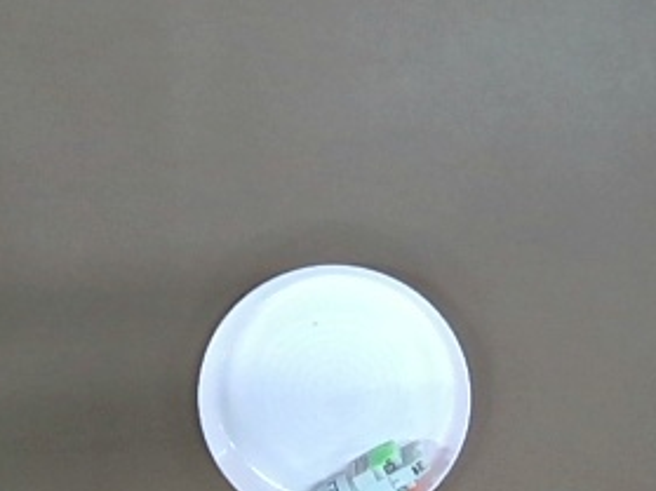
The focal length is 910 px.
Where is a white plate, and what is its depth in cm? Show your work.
Location: (332, 362)
Endpoints: (198, 398), (469, 398)
Size in the image = 469 − 198 = 271 px
Physical size ≈ 18.4 cm
Depth = focal length × physical size / size in the image = 910 × 18.4 / 271 = 61.8 cm
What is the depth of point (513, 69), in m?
0.61
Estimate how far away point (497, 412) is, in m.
0.63
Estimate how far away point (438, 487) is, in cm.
64.0
